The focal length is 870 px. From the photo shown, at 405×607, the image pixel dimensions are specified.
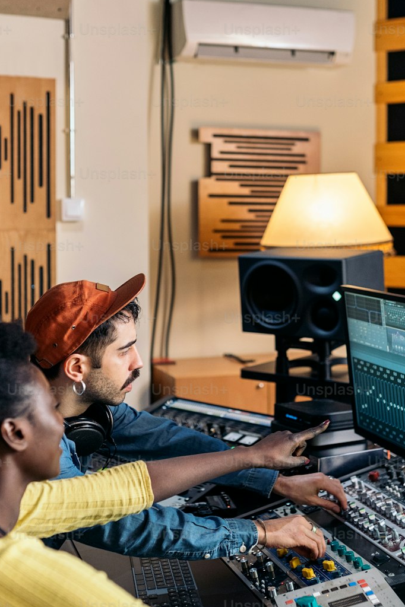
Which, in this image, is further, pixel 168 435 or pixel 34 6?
pixel 34 6

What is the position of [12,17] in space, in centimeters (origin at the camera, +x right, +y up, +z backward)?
(-80, 120, -371)

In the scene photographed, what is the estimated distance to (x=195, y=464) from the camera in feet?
5.93

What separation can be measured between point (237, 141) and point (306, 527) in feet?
10.2

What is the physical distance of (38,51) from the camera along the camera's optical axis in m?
3.77

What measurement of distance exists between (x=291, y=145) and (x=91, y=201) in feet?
3.95

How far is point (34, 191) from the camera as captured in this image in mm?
3605

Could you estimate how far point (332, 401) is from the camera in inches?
91.8

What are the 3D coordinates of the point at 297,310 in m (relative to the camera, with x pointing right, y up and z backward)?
(0.29, -0.02, -2.59)

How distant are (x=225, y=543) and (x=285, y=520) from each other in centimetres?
12

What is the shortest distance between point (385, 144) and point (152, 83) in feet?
4.21

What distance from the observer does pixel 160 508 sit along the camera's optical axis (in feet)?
5.29

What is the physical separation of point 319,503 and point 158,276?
8.74ft

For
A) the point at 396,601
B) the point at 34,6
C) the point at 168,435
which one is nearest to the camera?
the point at 396,601

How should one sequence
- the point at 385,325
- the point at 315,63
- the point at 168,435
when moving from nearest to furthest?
the point at 385,325 < the point at 168,435 < the point at 315,63

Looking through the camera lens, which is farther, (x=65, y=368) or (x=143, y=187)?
(x=143, y=187)

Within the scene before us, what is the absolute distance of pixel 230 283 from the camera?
451cm

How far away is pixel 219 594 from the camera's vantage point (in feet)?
5.20

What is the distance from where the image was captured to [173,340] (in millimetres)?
4410

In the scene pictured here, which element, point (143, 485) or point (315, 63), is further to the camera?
point (315, 63)

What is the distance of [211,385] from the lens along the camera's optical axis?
12.9 feet

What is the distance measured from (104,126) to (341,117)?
4.62 ft

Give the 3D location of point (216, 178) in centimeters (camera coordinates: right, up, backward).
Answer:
(7, 63, -440)
